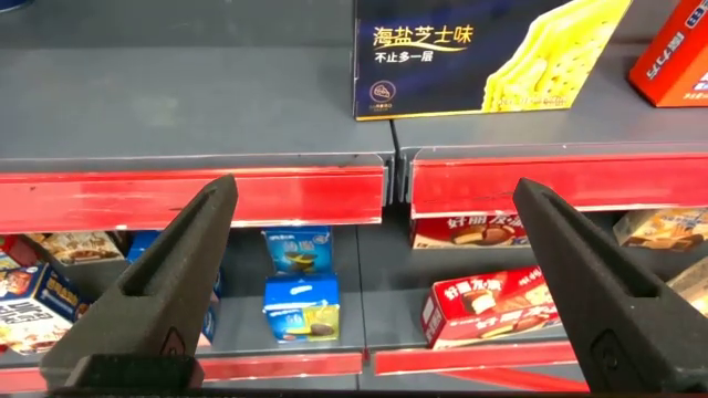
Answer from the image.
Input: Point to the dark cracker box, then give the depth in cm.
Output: <476, 55>, 22 cm
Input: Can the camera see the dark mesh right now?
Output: no
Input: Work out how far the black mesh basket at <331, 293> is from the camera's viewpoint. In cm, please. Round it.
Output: black mesh basket not found
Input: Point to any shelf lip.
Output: <133, 201>
